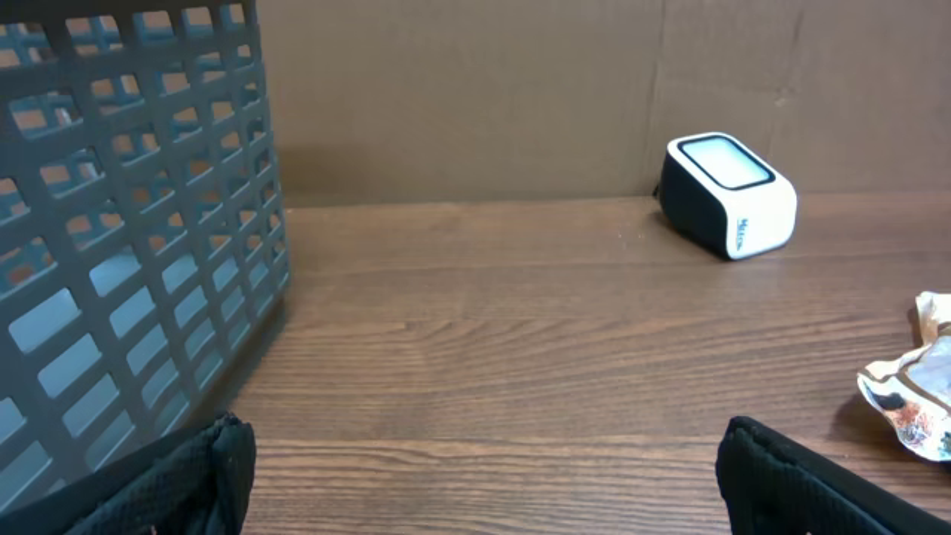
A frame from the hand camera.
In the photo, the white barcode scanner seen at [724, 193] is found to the right of the gripper.
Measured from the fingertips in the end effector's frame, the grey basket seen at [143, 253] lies 15.8 cm to the left, 2.1 cm down and 13.6 cm forward.
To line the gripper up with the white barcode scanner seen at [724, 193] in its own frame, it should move 23.1 cm to the right and 6.2 cm down.
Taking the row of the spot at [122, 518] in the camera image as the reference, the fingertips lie above it.
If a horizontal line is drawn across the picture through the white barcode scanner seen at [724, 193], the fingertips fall below it.
